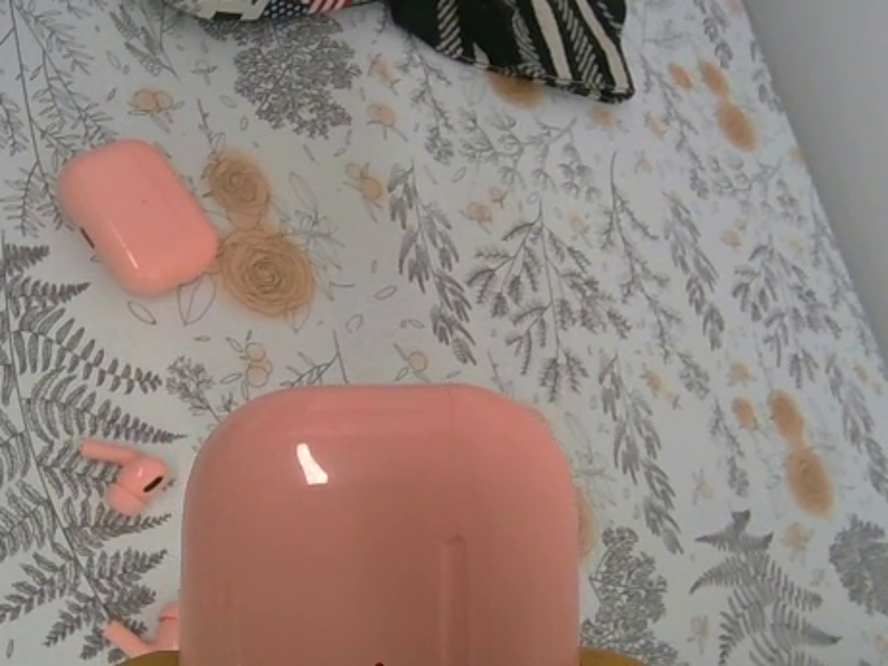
The pink case located at (133, 208) is roughly 60 mm across.
The range from the camera to the salmon-pink charging case located at (378, 591) is 76 mm.
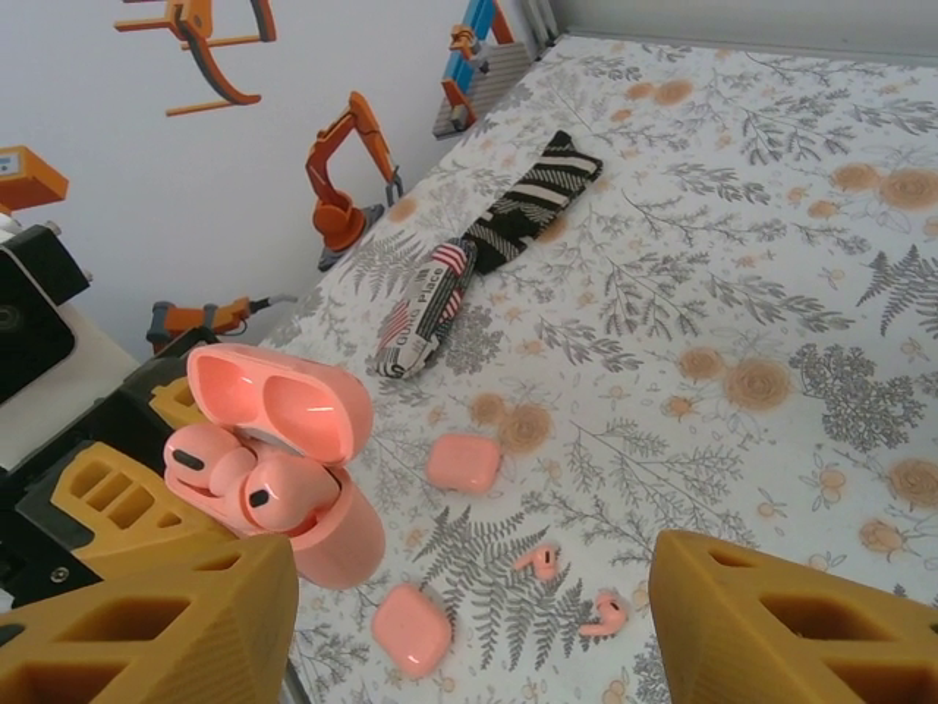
The range from the camera to the salmon-pink charging case located at (255, 392) is 134 mm.
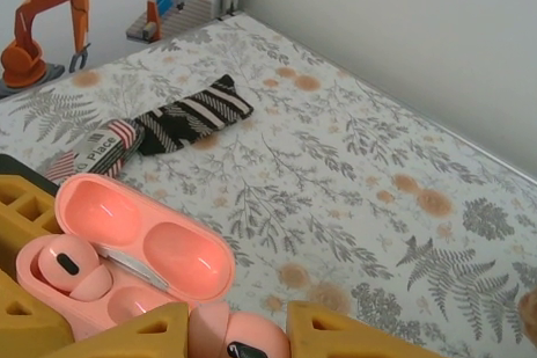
The range from the camera to the pink charging case located at (98, 209) is 143 mm.
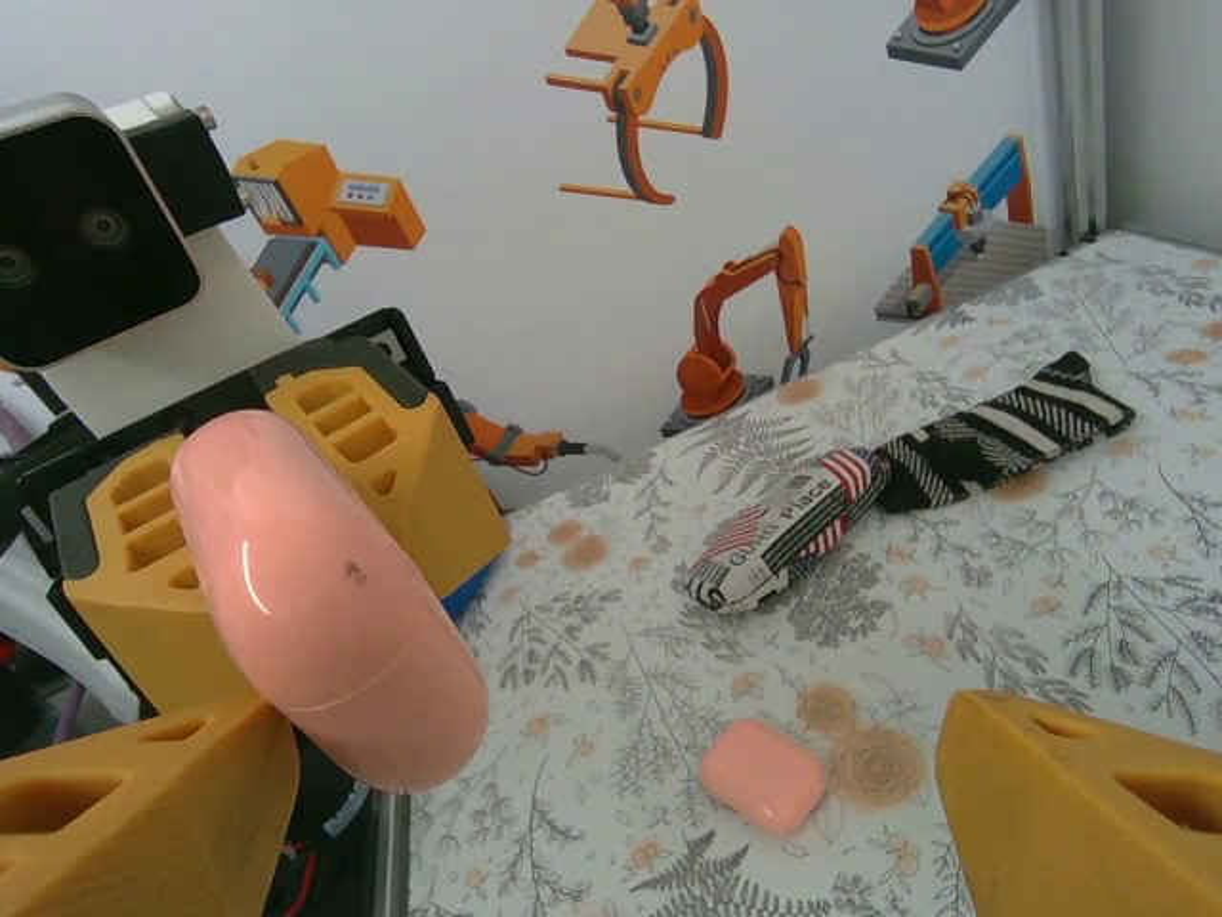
The range from the camera to the fern-print cloth located at (1066, 587) is 406 mm.
